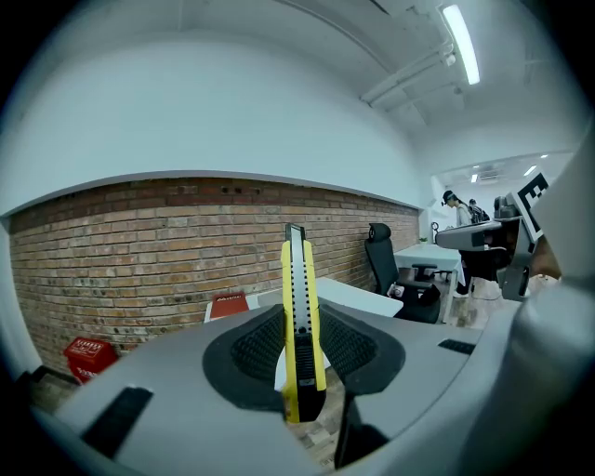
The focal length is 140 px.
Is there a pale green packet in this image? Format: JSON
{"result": false}
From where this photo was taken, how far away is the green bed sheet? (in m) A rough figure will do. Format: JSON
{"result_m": null}
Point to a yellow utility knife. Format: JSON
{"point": [302, 326]}
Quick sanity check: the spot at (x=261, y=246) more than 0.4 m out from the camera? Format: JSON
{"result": true}
